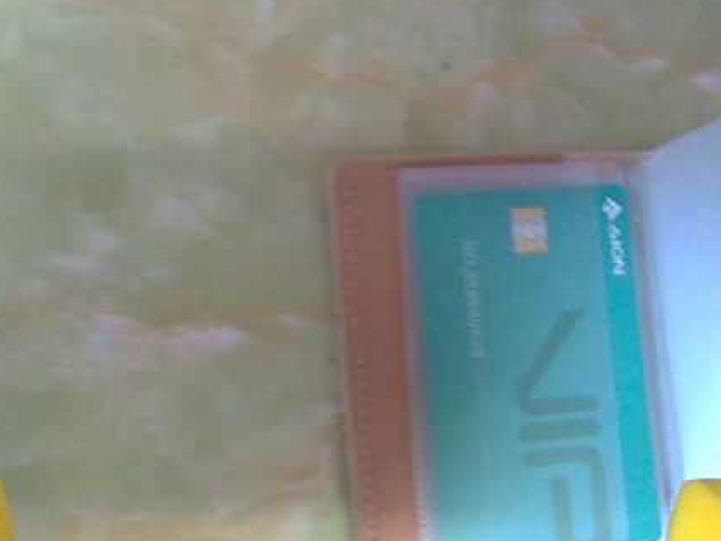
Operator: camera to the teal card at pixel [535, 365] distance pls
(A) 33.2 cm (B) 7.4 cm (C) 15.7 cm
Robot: C
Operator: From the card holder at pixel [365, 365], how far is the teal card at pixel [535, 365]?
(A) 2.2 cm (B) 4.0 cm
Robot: B
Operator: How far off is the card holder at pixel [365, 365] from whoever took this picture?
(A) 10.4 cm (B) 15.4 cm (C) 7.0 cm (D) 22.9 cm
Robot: B
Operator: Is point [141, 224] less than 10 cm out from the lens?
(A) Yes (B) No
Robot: B
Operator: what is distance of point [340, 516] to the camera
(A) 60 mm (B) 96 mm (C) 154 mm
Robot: C
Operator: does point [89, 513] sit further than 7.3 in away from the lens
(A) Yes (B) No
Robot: B
